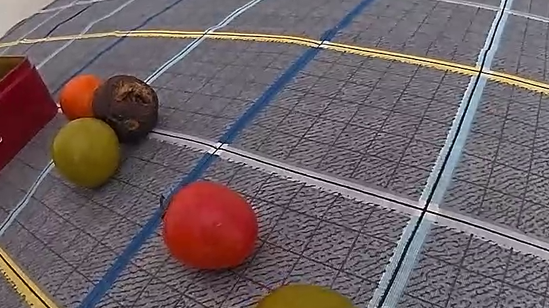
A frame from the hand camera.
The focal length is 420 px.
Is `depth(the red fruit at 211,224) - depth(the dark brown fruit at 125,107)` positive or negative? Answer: Negative.
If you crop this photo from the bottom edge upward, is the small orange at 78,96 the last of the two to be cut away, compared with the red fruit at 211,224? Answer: Yes.
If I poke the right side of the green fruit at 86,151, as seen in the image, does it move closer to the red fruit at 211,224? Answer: No.
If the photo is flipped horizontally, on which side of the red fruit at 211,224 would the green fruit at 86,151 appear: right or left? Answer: Right.
